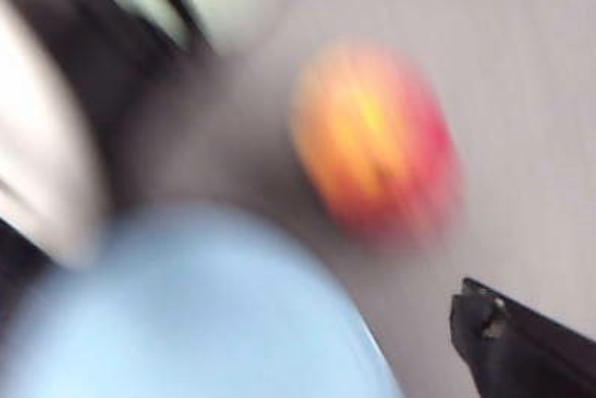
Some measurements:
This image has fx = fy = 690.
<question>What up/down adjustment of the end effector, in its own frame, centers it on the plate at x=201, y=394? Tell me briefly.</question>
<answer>Move the gripper 16.4 cm down.</answer>
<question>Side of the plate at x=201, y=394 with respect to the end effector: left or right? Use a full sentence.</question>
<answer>Relative to the end effector, the plate at x=201, y=394 falls on the left.</answer>
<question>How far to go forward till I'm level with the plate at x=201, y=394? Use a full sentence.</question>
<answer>Depth-wise, along the approach, the plate at x=201, y=394 lies in front of the fingers by 17.8 cm.</answer>
